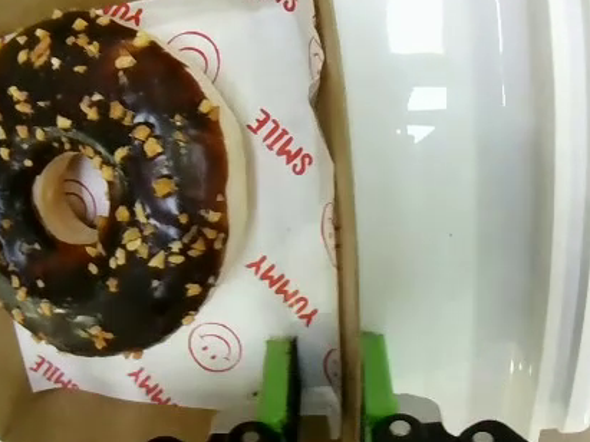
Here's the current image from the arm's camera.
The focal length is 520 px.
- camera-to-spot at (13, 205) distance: 12.6 centimeters
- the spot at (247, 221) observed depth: 14.7 centimeters
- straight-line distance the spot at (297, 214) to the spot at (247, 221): 1.5 centimeters
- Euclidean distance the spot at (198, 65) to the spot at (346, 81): 4.1 centimeters
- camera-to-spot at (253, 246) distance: 15.0 centimeters
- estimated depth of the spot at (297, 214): 14.5 centimeters
